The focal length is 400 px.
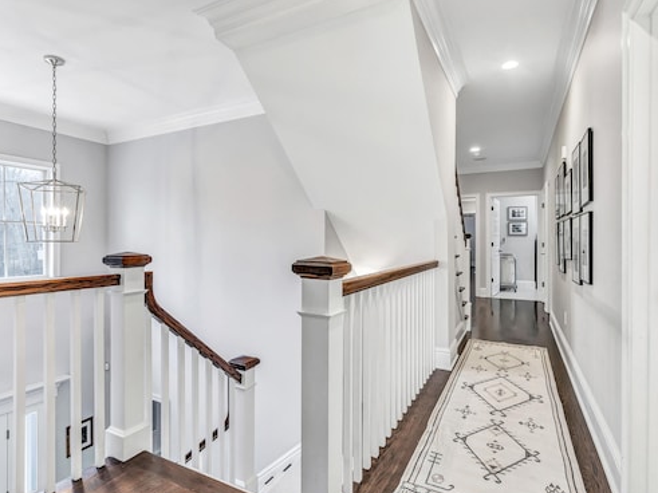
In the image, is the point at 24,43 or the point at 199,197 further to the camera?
the point at 199,197

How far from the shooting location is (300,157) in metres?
3.31

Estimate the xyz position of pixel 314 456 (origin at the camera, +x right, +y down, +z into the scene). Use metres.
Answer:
(-0.05, 0.73, 1.35)

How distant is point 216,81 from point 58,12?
50.3 inches

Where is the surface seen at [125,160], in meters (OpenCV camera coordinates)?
(-2.57, -1.08, 4.96)

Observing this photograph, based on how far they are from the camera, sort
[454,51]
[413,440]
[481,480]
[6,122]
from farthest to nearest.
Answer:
[6,122] > [454,51] > [413,440] > [481,480]

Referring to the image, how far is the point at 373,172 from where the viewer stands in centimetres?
319

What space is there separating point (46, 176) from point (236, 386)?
3772 millimetres

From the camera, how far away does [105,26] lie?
2.68 metres

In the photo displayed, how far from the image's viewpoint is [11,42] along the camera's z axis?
9.42 feet

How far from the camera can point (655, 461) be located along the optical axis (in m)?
1.48

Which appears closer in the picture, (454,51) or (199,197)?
(454,51)

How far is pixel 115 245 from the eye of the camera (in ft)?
16.6

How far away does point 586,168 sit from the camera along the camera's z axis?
2.41 m

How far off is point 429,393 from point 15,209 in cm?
457

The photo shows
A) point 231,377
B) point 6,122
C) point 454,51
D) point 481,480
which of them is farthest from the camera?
point 6,122

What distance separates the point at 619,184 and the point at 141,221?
186 inches

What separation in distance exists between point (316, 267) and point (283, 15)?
1800 millimetres

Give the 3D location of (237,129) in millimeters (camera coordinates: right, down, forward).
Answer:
(-965, -1227, 4192)

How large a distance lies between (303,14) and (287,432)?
3574 mm

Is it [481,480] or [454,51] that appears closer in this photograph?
[481,480]

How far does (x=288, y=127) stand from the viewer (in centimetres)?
310

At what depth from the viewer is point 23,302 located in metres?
1.44
